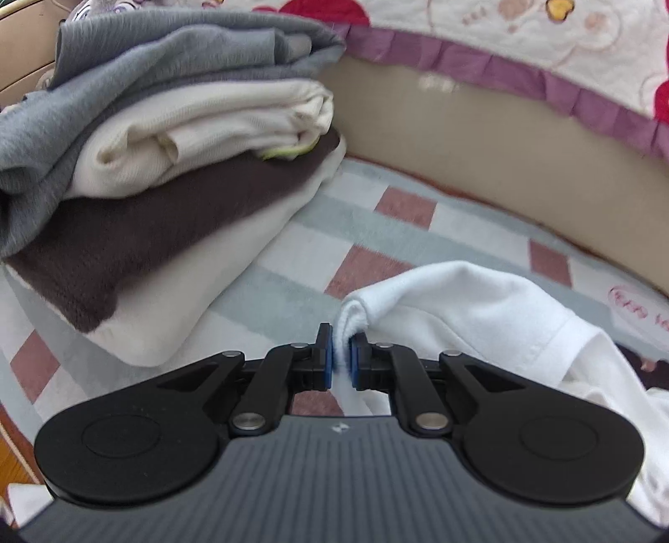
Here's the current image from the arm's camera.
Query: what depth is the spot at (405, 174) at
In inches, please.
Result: 16.7 inches, roughly.
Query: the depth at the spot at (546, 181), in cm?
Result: 34.9 centimeters.
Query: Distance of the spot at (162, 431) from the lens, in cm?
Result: Approximately 5.2 centimeters.
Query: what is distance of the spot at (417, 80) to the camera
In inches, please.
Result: Looks like 13.5 inches.
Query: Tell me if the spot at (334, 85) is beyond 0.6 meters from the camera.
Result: No
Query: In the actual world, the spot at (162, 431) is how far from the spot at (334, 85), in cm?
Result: That's roughly 44.4 centimeters.
